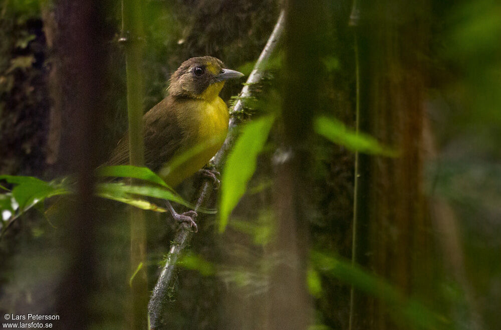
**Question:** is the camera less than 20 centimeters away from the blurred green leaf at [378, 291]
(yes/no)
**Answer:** No.

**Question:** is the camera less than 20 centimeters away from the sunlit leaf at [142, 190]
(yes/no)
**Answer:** No.

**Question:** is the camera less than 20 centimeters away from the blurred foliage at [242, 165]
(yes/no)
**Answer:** No.

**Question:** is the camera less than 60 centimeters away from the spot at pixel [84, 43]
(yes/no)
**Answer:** Yes.

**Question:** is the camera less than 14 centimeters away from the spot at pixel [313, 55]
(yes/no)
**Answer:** No.

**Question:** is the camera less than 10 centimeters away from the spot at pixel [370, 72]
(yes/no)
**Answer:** No.

